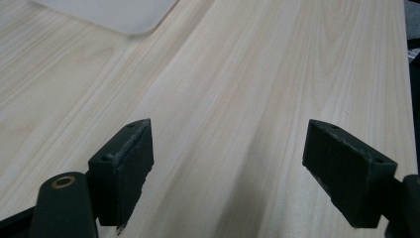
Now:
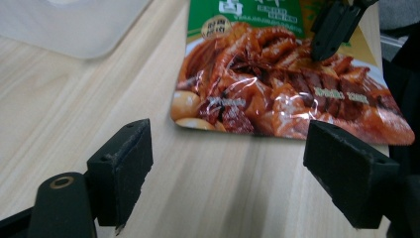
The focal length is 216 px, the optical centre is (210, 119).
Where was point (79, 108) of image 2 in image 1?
[125, 78]
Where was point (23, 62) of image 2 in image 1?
[72, 34]
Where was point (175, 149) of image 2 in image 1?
[214, 120]
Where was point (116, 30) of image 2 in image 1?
[157, 10]
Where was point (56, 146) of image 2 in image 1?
[105, 109]
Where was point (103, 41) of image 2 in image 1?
[146, 19]
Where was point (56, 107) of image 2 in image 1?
[104, 75]
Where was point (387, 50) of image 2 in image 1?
hidden
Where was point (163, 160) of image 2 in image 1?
[204, 128]
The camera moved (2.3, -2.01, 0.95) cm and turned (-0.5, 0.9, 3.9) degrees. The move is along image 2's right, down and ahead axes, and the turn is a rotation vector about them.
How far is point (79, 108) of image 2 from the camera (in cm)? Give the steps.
Same point in image 1: (125, 78)
Lens distortion: small
Corrected for the turn = (125, 78) rotated by (0.5, -0.9, -3.9) degrees = (118, 82)
Shift in x = 118 - 79 = 39 px
Pixels from centre = 118 - 210 = -92 px
Depth = (focal length * move right - pixels from centre * move ahead) / shift = (216 * 2.3 - (-92) * 0.95) / 39 = (496.8 - (-87.4)) / 39 = 584.2 / 39 = 15.0 cm
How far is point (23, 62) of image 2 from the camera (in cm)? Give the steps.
Same point in image 1: (72, 34)
Lens distortion: small
Corrected for the turn = (72, 34) rotated by (0.5, -0.9, -3.9) degrees = (61, 41)
Shift in x = 61 - 23 = 38 px
Pixels from centre = 61 - 210 = -149 px
Depth = (focal length * move right - pixels from centre * move ahead) / shift = (216 * 2.3 - (-149) * 0.95) / 38 = (496.8 - (-141.55)) / 38 = 638.35 / 38 = 16.8 cm
